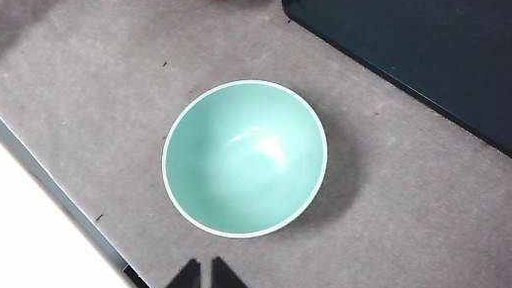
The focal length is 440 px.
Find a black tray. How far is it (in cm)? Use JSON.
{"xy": [414, 3], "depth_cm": 37.5}
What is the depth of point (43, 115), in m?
0.450
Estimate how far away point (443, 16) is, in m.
0.365
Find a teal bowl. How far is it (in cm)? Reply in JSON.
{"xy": [245, 151], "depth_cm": 37.8}
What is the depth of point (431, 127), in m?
0.343
